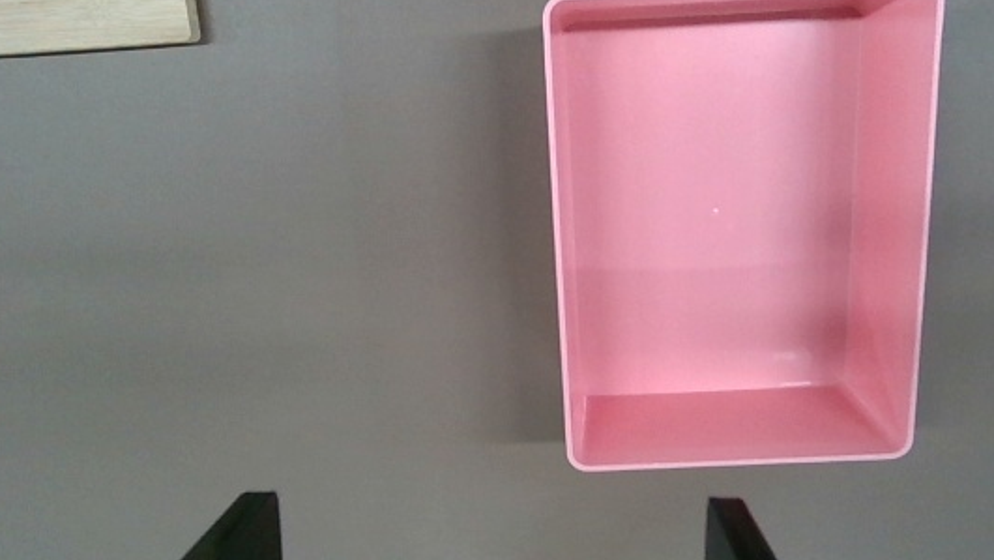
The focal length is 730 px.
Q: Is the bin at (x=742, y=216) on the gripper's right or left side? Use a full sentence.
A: With respect to the fingers, the bin at (x=742, y=216) is located on the right.
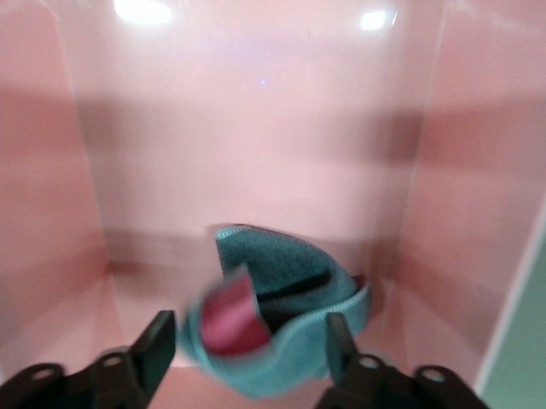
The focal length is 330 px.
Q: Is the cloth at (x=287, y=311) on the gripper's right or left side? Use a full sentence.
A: With respect to the fingers, the cloth at (x=287, y=311) is located on the right.
